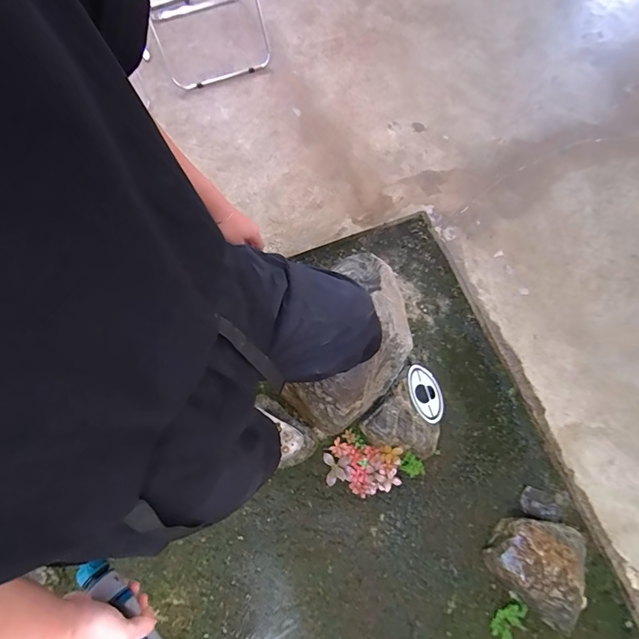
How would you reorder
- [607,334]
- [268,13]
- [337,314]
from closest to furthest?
[337,314]
[607,334]
[268,13]

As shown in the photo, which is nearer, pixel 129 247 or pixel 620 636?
pixel 129 247

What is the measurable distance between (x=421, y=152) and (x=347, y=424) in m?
1.032

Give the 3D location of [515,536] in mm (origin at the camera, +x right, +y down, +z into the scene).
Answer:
(520, 575, 1050)

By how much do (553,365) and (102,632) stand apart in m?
1.280

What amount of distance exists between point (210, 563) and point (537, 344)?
1.164 meters

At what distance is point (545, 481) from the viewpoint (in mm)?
1171

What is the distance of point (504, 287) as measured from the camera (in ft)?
4.364

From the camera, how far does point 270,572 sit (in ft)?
3.475

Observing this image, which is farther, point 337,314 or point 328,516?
point 328,516

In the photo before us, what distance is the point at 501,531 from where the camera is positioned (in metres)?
1.082

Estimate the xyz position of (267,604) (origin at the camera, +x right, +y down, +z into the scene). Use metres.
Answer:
(-0.134, 0.737, 1.024)

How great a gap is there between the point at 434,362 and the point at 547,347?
0.358 metres

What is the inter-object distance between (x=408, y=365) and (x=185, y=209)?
1086mm

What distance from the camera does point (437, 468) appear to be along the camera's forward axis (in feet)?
3.841

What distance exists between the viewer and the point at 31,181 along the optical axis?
175mm

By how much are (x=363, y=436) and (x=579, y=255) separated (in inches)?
38.23

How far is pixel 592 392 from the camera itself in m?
1.208

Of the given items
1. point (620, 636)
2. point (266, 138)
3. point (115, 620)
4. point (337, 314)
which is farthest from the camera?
point (266, 138)

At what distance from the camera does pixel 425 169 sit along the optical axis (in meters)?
1.463

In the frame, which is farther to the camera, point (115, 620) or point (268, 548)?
point (268, 548)

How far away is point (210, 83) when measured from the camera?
158.0cm

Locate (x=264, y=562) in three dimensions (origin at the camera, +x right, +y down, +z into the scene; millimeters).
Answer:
(-149, 656, 1071)
